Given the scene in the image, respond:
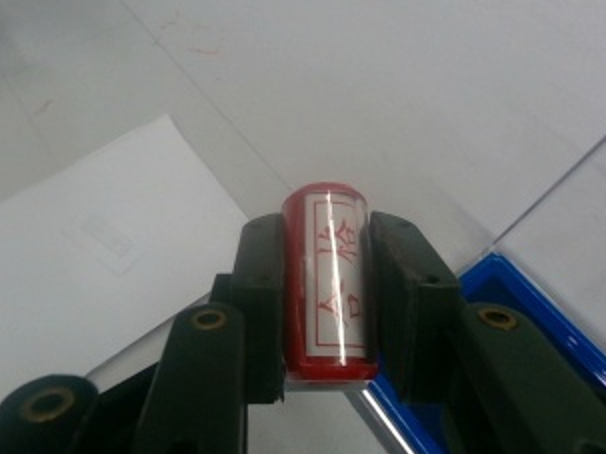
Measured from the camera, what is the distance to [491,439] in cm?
6.2

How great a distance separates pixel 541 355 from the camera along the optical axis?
63mm

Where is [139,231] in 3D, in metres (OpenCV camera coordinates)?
(-0.080, 0.002, 0.209)

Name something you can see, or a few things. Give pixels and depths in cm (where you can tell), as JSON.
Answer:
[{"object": "blue ink pad tray", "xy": [553, 333]}, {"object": "red cylindrical stamp", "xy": [329, 295], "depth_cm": 9.2}]

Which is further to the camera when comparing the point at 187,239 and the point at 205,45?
the point at 205,45

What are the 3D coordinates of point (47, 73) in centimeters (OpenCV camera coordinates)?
(-16.0, -9.6, 26.3)

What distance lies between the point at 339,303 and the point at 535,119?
0.216 m

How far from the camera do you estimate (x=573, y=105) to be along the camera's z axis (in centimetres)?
25.6

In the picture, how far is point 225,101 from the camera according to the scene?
0.830 ft

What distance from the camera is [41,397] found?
57mm

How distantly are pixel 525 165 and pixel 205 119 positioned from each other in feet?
0.579

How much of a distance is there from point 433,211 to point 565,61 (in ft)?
0.479

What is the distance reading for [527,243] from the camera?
212mm

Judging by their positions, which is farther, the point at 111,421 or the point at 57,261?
the point at 57,261

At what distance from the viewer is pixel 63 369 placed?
0.579ft

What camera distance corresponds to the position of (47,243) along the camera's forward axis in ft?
0.674

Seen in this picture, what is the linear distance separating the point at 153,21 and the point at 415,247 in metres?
0.274

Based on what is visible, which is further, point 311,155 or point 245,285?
point 311,155
